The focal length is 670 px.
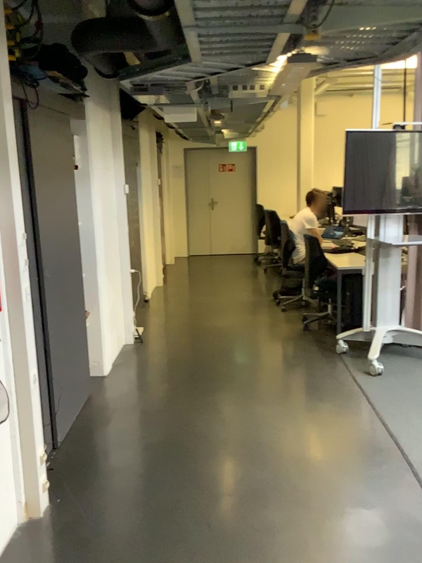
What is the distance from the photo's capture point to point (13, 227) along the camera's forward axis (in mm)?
3044

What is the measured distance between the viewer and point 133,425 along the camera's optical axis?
168 inches

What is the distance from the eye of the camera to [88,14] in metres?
3.00

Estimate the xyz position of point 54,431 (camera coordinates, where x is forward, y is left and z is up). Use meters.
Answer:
(4.07, 0.96, -0.93)

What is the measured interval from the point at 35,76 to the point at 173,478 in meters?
2.24

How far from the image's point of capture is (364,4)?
223 centimetres

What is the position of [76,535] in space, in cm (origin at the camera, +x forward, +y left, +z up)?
(300, 61, -116)

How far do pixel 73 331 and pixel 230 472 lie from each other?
1.59 meters

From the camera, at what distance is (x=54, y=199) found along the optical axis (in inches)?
159

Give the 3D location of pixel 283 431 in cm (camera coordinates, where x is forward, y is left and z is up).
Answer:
(411, -45, -94)

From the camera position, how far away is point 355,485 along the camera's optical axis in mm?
3397

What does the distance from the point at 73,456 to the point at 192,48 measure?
2349 millimetres

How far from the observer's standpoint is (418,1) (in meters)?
2.27

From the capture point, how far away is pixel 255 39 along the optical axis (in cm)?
262

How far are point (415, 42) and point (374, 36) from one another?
0.25 meters

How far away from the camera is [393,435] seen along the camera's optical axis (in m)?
4.02
